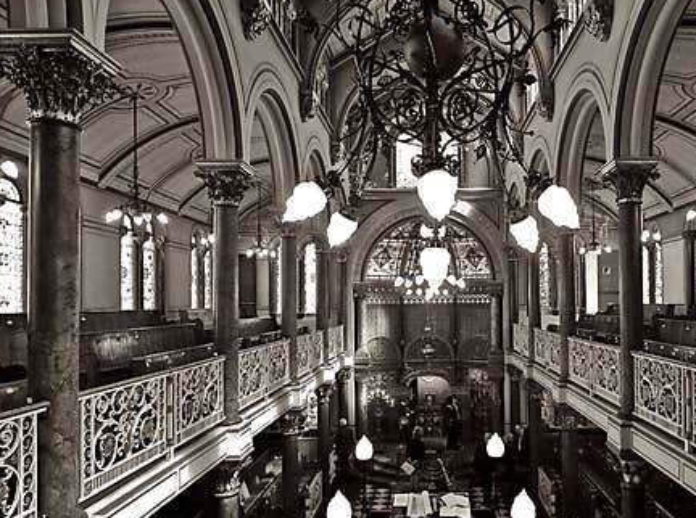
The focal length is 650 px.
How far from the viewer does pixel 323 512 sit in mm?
14261

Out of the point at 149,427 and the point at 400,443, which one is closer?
the point at 149,427

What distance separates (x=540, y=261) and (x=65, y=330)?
13.6m

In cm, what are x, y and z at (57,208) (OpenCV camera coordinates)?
(-192, -29, 479)

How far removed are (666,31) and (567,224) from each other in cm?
609

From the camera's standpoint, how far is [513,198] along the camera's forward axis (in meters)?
14.7

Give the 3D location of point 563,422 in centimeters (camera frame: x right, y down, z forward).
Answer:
(368, 279, 1036)

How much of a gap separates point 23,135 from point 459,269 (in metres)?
13.8

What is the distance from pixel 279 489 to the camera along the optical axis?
13536 millimetres

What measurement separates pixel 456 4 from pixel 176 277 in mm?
20968

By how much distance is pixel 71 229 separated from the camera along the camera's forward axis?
488 cm

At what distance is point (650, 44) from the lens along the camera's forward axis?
796cm

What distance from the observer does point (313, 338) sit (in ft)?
46.1

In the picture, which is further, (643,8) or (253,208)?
(253,208)

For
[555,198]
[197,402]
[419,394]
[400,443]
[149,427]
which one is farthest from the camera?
[419,394]

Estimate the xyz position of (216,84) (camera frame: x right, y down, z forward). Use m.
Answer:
(-1.57, -2.12, 8.91)

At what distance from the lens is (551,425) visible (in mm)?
12080

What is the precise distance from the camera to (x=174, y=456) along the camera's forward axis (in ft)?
21.1

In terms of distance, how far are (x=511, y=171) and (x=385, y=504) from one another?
11703mm

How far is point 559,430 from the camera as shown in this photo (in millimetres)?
10495

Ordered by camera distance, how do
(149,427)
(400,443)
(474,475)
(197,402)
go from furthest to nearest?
(400,443), (474,475), (197,402), (149,427)

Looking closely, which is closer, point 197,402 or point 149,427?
point 149,427

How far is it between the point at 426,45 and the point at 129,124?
15.5 metres
